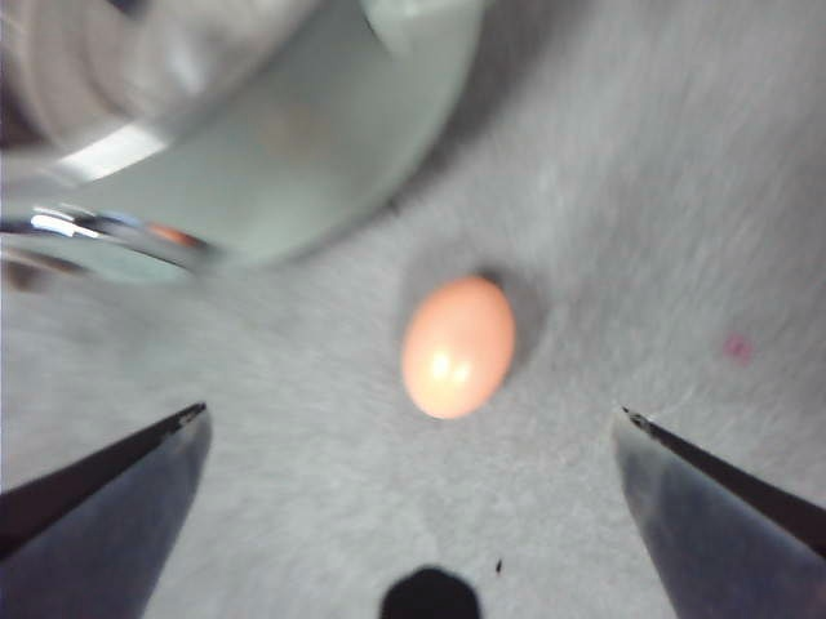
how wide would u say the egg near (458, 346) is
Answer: Looks like 45 millimetres.
